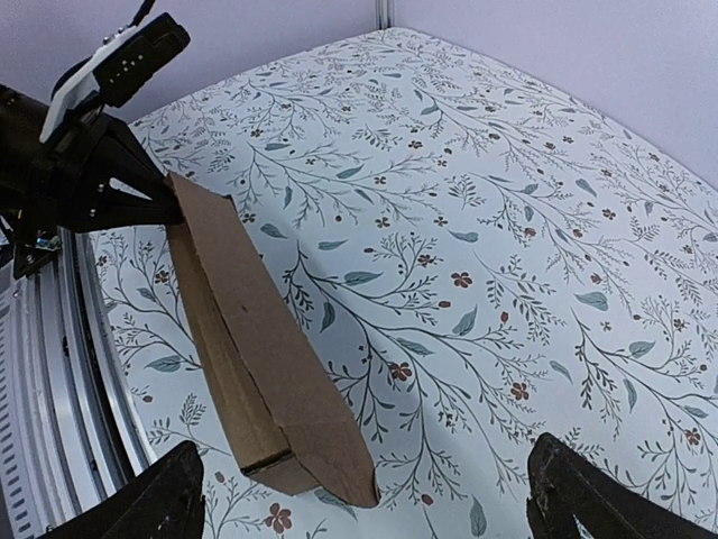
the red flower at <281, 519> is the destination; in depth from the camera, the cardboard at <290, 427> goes farther
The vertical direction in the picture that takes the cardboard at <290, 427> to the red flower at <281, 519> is down.
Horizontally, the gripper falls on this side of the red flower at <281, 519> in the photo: right
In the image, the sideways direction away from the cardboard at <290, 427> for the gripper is right.
